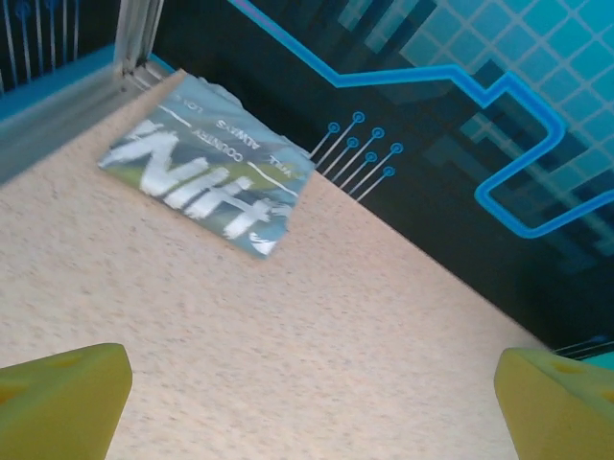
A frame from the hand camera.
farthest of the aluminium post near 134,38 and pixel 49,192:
aluminium post near 134,38
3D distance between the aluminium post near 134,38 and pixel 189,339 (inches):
17.7
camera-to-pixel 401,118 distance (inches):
20.6
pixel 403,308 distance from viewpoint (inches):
22.7
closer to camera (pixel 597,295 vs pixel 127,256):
pixel 127,256
